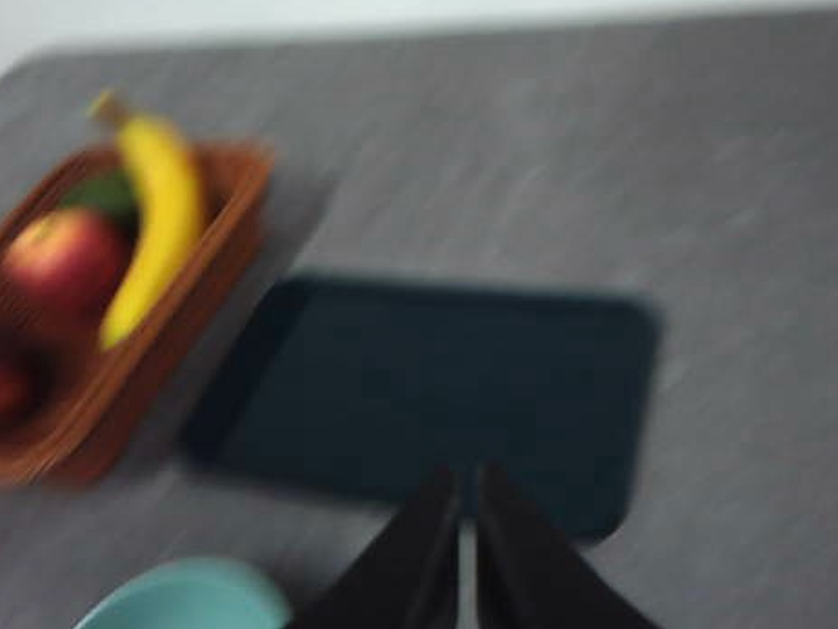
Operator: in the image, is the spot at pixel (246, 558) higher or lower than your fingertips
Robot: In the image, the spot at pixel (246, 558) appears lower than the fingertips.
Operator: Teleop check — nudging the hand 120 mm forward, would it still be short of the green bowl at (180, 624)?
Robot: Yes.
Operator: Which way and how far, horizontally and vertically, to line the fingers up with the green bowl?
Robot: Shift 134 mm left and 215 mm down.
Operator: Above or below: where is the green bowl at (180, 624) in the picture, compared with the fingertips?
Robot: The green bowl at (180, 624) appears below the fingertips in the picture.
